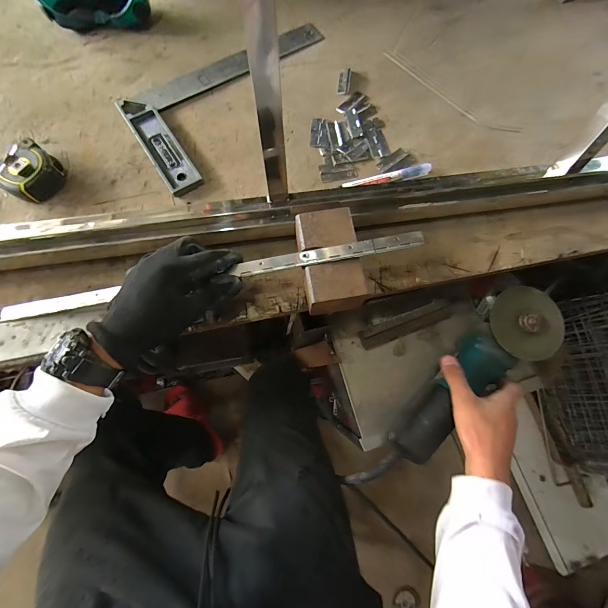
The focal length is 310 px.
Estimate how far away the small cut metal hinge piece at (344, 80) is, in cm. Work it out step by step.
Opposite edges: (347, 68), (343, 95)
Physical size ≈ 4.4 cm
Size in the image = sqrt((347 - 343)^2 + (95 - 68)^2) = 27 px
Distance from the camera = focal length * physical size / size in the image = 310 * 4.4 / 27 = 50.5 cm
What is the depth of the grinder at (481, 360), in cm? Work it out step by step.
Opposite edges: (342, 478), (554, 301)
Physical size ≈ 39.3 cm
Size in the image = sqrt((554 - 342)^2 + (478 - 301)^2) = 276 px
Distance from the camera = focal length * physical size / size in the image = 310 * 39.3 / 276 = 44.1 cm
